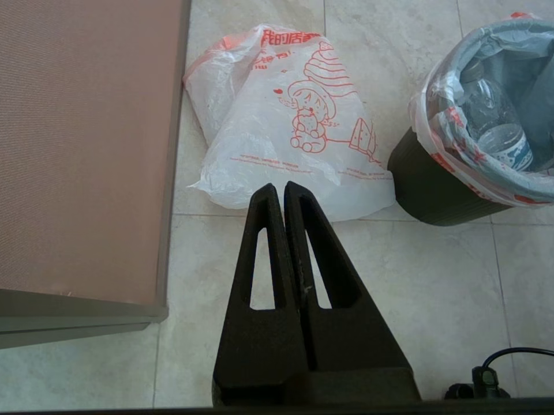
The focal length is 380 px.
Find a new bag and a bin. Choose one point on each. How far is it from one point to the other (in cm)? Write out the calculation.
New bag: pixel (284, 127), depth ≈ 61.7 cm
Bin: pixel (429, 189), depth ≈ 60.6 cm
Difference in the image plane ≈ 25.3 cm
Depth difference = 61.7 - 60.6 = 1.1 cm
Straight-line distance = √(difference in the image plane² + depth difference²) = √(25.3² + 1.1²) = 25.3 cm
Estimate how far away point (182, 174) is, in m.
0.727
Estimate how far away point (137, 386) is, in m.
0.620
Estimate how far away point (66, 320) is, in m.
0.296
